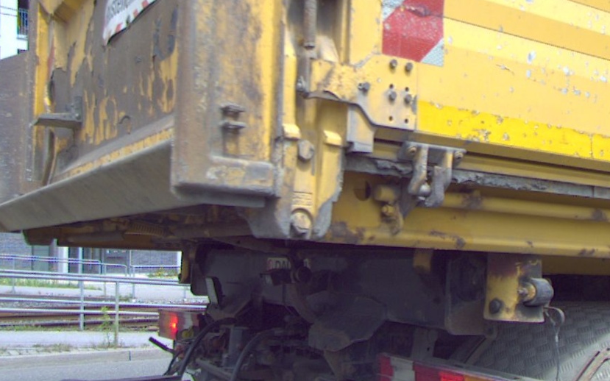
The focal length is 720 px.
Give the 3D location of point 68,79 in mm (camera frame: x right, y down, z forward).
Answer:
(-944, -423, 2930)

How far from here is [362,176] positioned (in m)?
1.23

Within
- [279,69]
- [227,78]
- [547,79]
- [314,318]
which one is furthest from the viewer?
[314,318]

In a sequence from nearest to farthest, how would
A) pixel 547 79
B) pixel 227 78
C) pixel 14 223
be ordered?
pixel 547 79 < pixel 227 78 < pixel 14 223

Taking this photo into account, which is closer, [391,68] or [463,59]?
[463,59]

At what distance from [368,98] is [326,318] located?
89cm

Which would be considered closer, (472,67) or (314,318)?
(472,67)

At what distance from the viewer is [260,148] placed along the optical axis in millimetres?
1207

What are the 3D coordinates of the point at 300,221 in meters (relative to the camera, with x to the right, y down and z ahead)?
(-0.01, 0.06, 1.42)

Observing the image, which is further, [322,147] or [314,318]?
[314,318]

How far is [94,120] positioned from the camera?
2.59 meters

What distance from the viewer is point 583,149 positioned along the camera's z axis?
1616 millimetres

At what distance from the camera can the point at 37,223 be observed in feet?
7.85

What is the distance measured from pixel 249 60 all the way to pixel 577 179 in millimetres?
992

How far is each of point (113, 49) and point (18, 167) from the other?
1211 millimetres

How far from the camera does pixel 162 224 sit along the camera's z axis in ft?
3.86

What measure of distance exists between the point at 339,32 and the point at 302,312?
1.00 m

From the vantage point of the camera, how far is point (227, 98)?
4.87ft

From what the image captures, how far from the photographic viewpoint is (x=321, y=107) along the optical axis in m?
1.49

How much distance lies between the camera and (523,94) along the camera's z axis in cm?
133

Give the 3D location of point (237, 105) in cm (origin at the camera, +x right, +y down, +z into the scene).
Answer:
(-13, -16, 146)

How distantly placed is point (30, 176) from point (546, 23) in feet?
8.48

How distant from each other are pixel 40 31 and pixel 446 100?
2.43 meters
